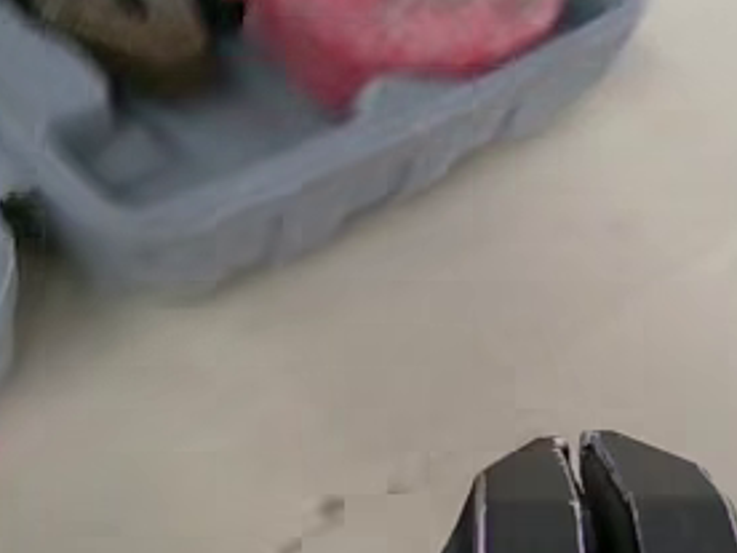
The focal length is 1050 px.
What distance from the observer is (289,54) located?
186 millimetres

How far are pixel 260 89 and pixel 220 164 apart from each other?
0.061 feet

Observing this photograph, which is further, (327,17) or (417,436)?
(327,17)

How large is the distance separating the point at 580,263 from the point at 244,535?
0.255ft

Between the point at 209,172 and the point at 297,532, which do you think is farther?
the point at 209,172

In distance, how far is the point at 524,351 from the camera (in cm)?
17.1

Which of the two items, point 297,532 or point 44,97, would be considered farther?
point 44,97

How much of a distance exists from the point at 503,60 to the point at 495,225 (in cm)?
2.8

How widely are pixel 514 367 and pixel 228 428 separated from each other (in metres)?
0.05

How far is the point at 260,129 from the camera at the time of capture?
181 mm

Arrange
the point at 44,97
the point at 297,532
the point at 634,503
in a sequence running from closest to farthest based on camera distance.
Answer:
the point at 634,503 → the point at 297,532 → the point at 44,97

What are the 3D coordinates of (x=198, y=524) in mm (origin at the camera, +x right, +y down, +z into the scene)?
(-24, 35, 146)

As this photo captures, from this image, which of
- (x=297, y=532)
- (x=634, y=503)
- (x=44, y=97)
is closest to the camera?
(x=634, y=503)

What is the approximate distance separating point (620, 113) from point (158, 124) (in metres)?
0.09

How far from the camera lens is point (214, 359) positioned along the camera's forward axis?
6.43 inches

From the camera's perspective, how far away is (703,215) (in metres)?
0.20

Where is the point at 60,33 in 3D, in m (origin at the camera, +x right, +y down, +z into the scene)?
(-0.049, -0.038, 0.179)

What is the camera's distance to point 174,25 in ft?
0.59

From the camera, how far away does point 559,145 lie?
202 millimetres

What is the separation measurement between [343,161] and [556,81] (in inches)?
1.86

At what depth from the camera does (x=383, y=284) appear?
0.579 ft

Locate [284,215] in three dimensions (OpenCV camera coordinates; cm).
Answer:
(-1.3, -0.9, 16.5)

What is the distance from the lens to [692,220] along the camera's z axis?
19.4cm
